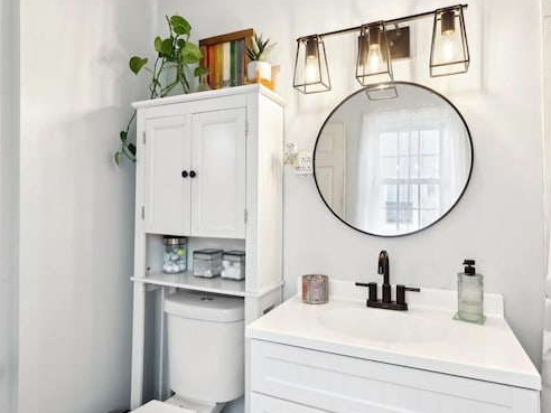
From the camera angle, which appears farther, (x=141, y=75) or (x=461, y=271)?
(x=141, y=75)

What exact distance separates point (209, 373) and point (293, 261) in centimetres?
60

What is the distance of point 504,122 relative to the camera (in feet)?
4.29

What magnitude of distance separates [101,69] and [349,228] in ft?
4.62

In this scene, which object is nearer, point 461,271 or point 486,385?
point 486,385

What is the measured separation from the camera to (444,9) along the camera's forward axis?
1.28m

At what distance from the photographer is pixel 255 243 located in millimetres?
1482

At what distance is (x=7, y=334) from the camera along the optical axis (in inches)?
56.3

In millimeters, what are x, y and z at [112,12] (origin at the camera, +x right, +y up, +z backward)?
(-809, 965, -1811)

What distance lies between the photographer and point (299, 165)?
5.34ft

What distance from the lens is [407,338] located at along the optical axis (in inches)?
51.3

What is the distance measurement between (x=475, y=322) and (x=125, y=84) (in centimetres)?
193

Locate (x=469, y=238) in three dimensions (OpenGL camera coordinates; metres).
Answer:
(0.76, -0.13, -1.35)

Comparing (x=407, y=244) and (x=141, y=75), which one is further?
(x=141, y=75)

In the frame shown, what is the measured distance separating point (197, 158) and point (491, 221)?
4.05 feet

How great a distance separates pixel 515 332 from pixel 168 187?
5.08 ft

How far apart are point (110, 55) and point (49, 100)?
43 cm

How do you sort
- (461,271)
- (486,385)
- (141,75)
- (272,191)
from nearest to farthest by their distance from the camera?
(486,385) → (461,271) → (272,191) → (141,75)

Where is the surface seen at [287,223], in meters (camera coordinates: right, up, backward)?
(0.06, -0.08, -1.69)

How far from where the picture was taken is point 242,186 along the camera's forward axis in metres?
1.51

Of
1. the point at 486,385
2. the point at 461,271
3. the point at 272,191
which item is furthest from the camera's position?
the point at 272,191

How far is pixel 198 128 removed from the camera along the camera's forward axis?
1607 millimetres

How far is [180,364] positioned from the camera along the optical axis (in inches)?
63.2
